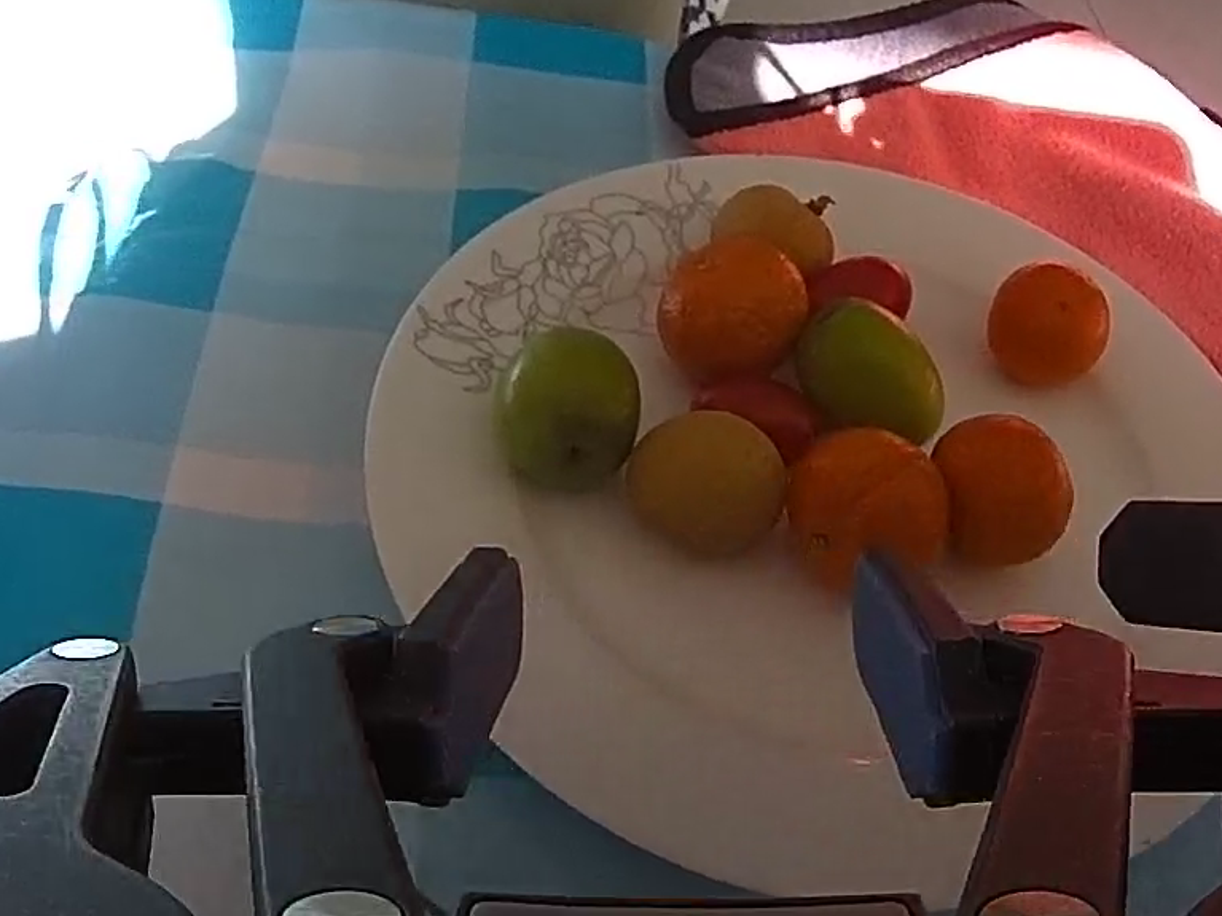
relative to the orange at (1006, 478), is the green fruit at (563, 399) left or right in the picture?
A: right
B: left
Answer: B
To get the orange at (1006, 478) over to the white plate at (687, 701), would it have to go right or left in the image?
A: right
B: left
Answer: B
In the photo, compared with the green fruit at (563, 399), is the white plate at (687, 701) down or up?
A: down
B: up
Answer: A
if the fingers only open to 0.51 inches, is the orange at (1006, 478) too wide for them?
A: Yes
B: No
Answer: A
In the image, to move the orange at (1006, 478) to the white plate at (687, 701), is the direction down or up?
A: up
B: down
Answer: B
